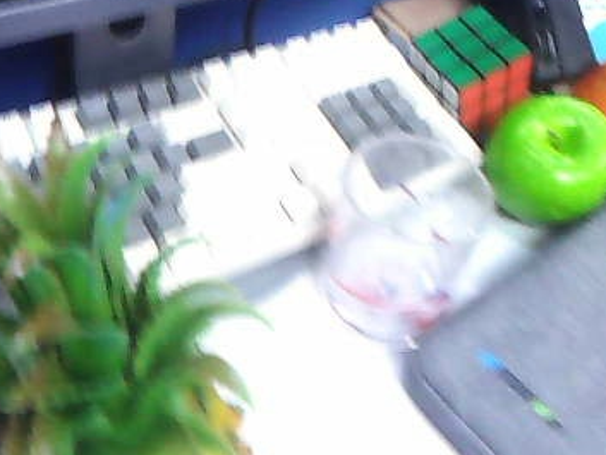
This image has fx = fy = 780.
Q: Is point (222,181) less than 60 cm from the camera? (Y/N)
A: Y
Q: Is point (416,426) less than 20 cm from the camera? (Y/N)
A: N
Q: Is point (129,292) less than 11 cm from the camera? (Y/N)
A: N
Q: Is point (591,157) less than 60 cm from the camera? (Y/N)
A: Y
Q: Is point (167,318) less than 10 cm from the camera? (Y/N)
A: N
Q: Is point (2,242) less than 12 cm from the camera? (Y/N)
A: N
